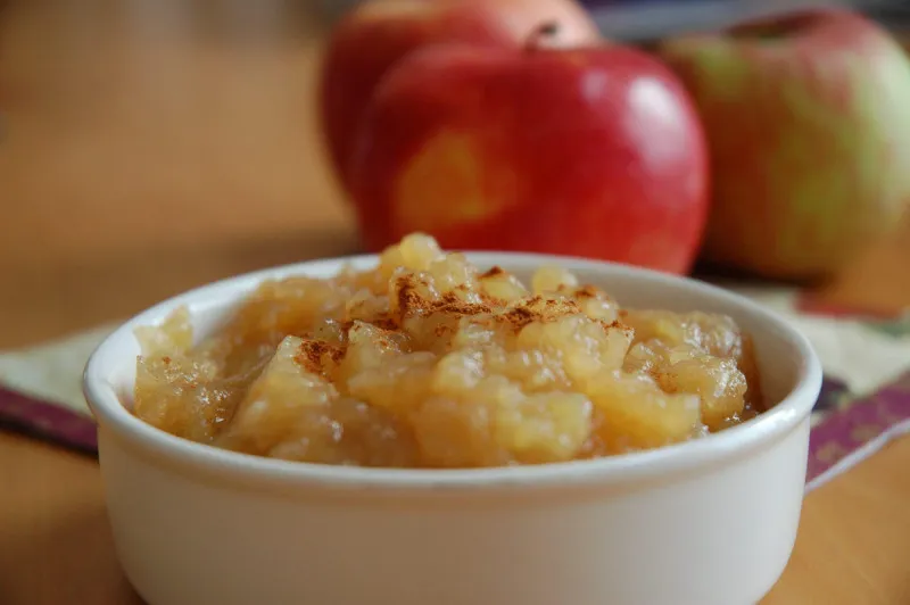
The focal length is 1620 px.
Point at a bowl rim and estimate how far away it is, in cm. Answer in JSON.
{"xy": [453, 478], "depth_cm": 22.5}
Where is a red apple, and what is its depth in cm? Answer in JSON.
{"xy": [534, 154], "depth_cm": 38.6}
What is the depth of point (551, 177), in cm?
38.6
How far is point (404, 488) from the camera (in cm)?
22.5
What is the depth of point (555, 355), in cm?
25.2
